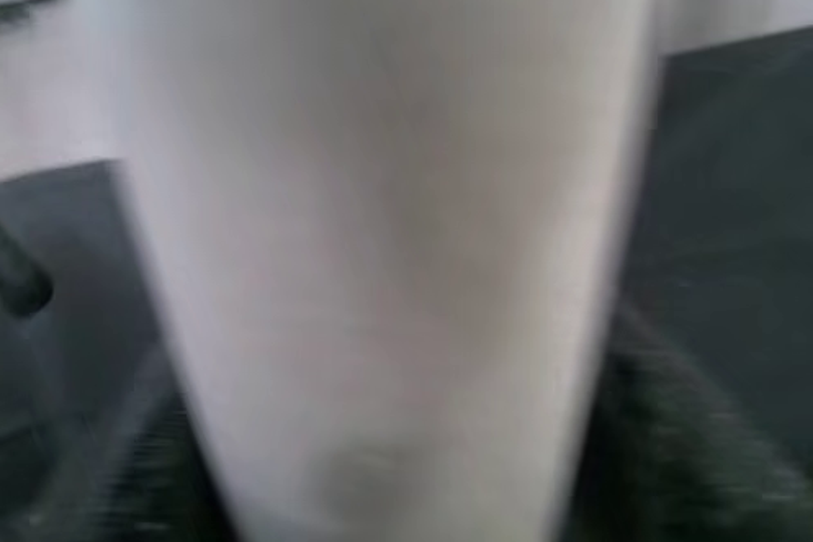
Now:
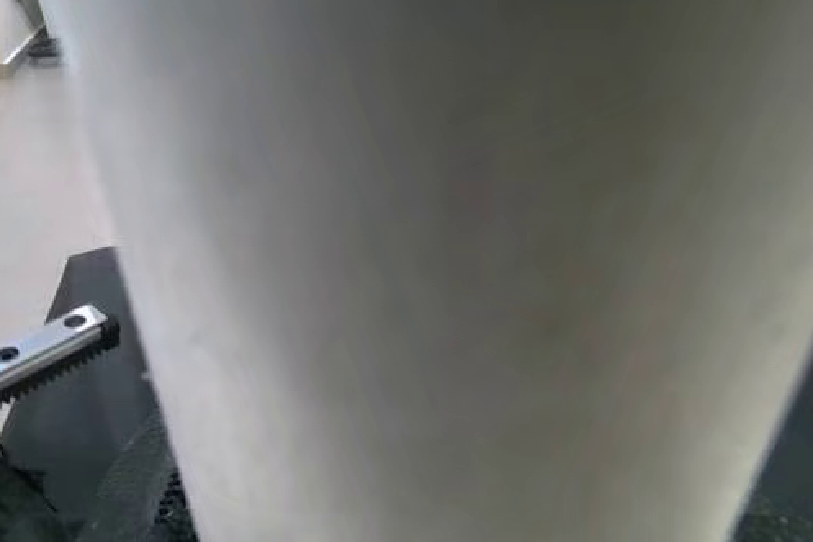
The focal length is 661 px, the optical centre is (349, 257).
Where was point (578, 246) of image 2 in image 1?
out of view
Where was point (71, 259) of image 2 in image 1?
out of view
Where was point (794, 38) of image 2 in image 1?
out of view
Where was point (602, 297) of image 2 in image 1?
out of view
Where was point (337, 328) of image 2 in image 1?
out of view
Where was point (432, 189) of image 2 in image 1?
out of view
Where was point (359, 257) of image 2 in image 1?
out of view
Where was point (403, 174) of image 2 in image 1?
out of view
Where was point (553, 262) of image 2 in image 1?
out of view
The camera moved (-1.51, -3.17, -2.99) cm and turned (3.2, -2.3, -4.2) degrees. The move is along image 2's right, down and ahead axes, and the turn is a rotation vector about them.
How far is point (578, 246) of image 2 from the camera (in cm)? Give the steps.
Same point in image 1: out of view, so can't triangulate
Estimated depth ≈ 4.6 cm
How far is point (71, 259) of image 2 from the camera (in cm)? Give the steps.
Same point in image 1: out of view, so can't triangulate
Estimated depth ≈ 42.3 cm
